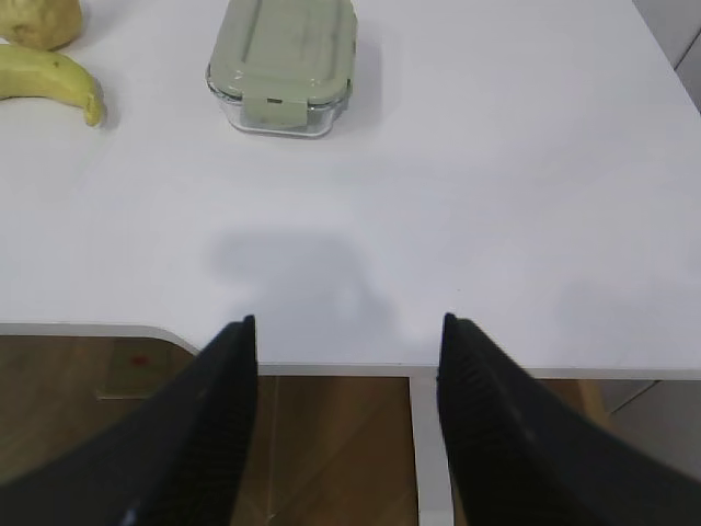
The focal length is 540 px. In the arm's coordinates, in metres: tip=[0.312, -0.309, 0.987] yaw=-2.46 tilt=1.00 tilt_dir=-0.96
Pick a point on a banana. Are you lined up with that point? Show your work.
Banana: at (30, 71)
Spot straight below the gripper: (303, 491)
Gap right in the picture ≈ -0.216 m
Gap up in the picture ≈ 0.291 m
Picture right, in the arm's axes = (cos(yaw), sin(yaw)) = (cos(-2.46), sin(-2.46)) = (-0.777, -0.630)
Picture up, in the arm's axes = (-sin(yaw), cos(yaw)) = (0.630, -0.777)
Move = gap right * picture right + gap up * picture up = -0.216 * (-0.777, -0.630) + 0.291 * (0.630, -0.777) = (0.351, -0.090) m
New position = tip + move = (0.312, -0.309) + (0.351, -0.090) = (0.663, -0.399) m
Length of the move = sqrt(0.351^2 + (-0.090)^2) = 0.362 m
Lined up (within 0.02 m)? 0.362 >= 0.02, so no
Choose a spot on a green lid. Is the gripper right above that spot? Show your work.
Green lid: at (283, 55)
Spot straight below the gripper: (303, 491)
Gap right in the picture ≈ -0.026 m
Gap up in the picture ≈ 0.285 m
Picture right, in the arm's axes = (cos(yaw), sin(yaw)) = (cos(-2.46), sin(-2.46)) = (-0.777, -0.630)
Picture up, in the arm's axes = (-sin(yaw), cos(yaw)) = (0.630, -0.777)
Move = gap right * picture right + gap up * picture up = -0.026 * (-0.777, -0.630) + 0.285 * (0.630, -0.777) = (0.200, -0.205) m
New position = tip + move = (0.312, -0.309) + (0.200, -0.205) = (0.512, -0.514) m
Length of the move = sqrt(0.200^2 + (-0.205)^2) = 0.286 m
Lined up (within 0.02 m)? 0.286 >= 0.02, so no
